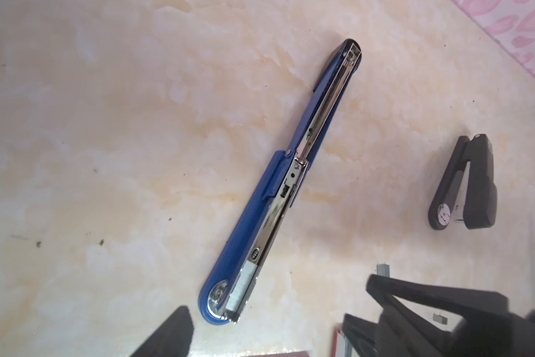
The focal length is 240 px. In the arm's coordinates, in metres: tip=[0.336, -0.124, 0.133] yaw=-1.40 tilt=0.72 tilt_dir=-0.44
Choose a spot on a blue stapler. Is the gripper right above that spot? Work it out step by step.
Blue stapler: at (231, 282)
Where the gripper would land: (215, 262)
Error right in the picture ~ 0.008 m
Error up in the picture ~ -0.012 m
Picture right, in the arm's axes = (cos(yaw), sin(yaw)) = (cos(-1.40), sin(-1.40)) = (0.170, -0.985)
Picture up, in the arm's axes = (-sin(yaw), cos(yaw)) = (0.985, 0.170)
Move = error right * picture right + error up * picture up = 0.008 * (0.170, -0.985) + (-0.012) * (0.985, 0.170) = (-0.010, -0.010) m
New position = tip + move = (0.336, -0.124) + (-0.010, -0.010) = (0.326, -0.134) m
Length of the move = sqrt((-0.010)**2 + (-0.010)**2) = 0.014 m
Lined up (within 0.02 m)? 0.014 < 0.02, so yes
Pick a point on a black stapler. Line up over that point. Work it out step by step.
Black stapler: at (465, 201)
Where the gripper would land: (215, 262)
Error right in the picture ~ 0.307 m
Error up in the picture ~ 0.049 m
Picture right, in the arm's axes = (cos(yaw), sin(yaw)) = (cos(-1.40), sin(-1.40)) = (0.170, -0.985)
Picture up, in the arm's axes = (-sin(yaw), cos(yaw)) = (0.985, 0.170)
Move = error right * picture right + error up * picture up = 0.307 * (0.170, -0.985) + 0.049 * (0.985, 0.170) = (0.100, -0.294) m
New position = tip + move = (0.336, -0.124) + (0.100, -0.294) = (0.436, -0.418) m
Length of the move = sqrt(0.100**2 + (-0.294)**2) = 0.311 m
Lined up before moving (within 0.02 m)? 0.311 >= 0.02, so no
